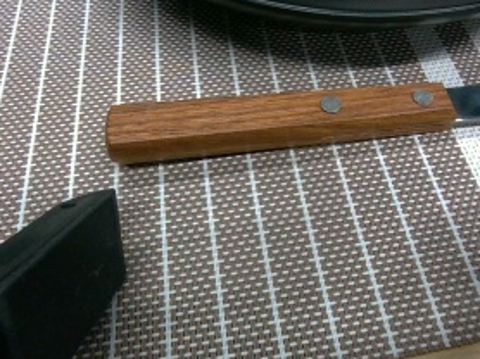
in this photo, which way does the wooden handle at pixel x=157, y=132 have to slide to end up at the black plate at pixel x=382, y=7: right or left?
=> right
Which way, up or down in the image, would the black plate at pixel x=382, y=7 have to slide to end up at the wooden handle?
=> down
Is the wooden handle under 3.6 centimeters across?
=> yes
